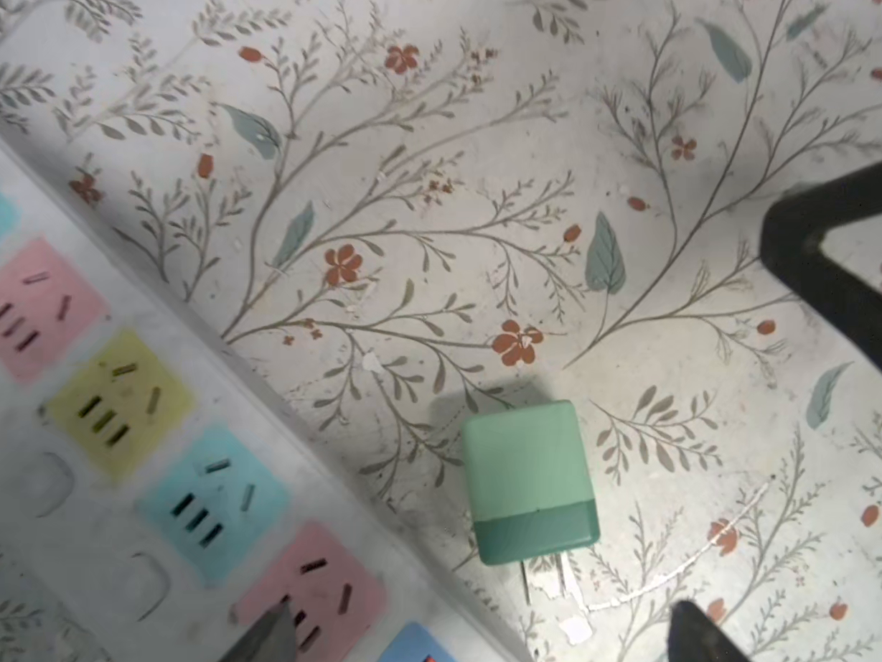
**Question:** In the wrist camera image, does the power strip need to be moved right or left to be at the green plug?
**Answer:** right

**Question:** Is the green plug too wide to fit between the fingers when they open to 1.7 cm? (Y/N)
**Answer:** Y

